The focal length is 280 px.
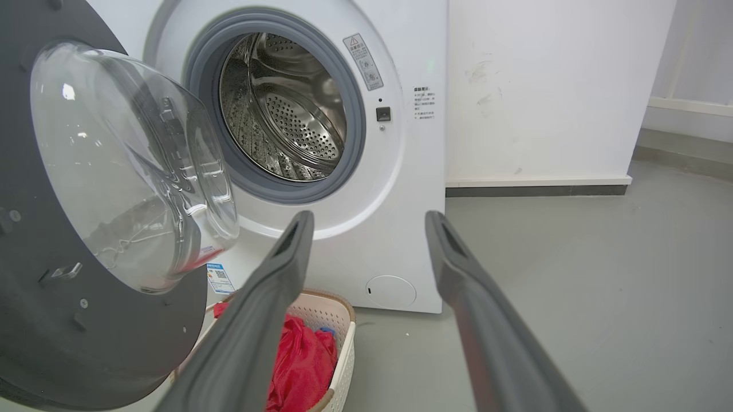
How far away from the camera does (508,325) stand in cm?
6.5

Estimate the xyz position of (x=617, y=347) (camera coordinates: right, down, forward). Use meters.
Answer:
(0.510, 0.290, 0.543)

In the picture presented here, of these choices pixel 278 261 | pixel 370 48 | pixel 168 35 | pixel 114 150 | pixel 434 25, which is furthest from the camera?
pixel 168 35

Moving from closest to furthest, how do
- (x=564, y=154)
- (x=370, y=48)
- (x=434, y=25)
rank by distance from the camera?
(x=434, y=25) → (x=370, y=48) → (x=564, y=154)

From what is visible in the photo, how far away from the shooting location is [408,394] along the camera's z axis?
529mm

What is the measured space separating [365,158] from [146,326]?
37.2cm

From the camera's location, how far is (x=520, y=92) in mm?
894

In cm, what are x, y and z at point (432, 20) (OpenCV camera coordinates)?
(8.8, -23.5, 36.0)

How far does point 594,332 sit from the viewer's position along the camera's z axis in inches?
22.72

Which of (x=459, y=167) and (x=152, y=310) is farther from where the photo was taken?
(x=459, y=167)

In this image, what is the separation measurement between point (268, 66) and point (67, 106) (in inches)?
25.14

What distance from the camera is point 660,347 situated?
526 millimetres

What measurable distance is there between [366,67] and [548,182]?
0.896 meters

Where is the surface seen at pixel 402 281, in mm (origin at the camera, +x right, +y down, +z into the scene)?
(83, 170, 609)

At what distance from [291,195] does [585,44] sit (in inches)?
36.63

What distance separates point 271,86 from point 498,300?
90.3 cm

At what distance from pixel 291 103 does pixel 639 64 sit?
1.030 metres

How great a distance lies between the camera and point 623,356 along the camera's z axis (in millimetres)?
525

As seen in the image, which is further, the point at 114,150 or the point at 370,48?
the point at 370,48

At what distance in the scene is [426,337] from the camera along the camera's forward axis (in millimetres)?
626

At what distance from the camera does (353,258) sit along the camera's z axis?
0.600 m

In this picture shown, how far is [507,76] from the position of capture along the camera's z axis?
34.59 inches

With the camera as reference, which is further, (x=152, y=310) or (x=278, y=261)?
(x=152, y=310)
